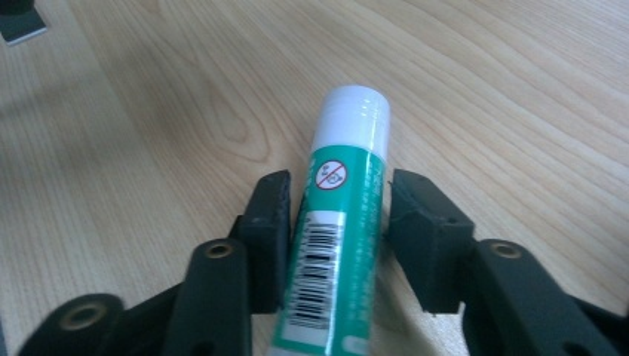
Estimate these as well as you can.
<question>Where in the image can you see a green glue stick?</question>
<answer>(352, 120)</answer>
<question>From the viewpoint of this shot, is point (217, 131) under 10 centimetres away? Return a boolean.</question>
<answer>false</answer>
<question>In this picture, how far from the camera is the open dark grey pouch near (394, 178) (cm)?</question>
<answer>no open dark grey pouch in this image</answer>
<question>Do you have the wooden table in sight? Return a boolean.</question>
<answer>true</answer>
<question>So how far away from us is point (120, 150) in this picture (cm)?</question>
<answer>roughly 13.1 centimetres</answer>
